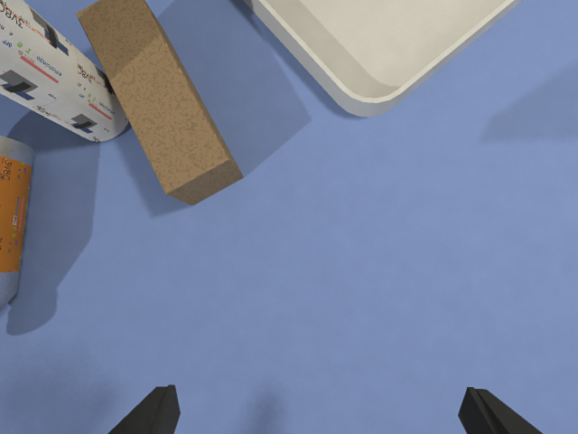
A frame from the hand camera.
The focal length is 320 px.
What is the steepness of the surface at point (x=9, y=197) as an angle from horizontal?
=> roughly 85°
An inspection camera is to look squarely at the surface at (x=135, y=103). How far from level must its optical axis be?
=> roughly 90°
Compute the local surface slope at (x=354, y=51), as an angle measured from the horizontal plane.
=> roughly 0°
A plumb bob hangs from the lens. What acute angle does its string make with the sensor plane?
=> roughly 82°
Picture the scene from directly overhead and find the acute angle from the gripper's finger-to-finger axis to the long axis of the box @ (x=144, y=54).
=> roughly 61°
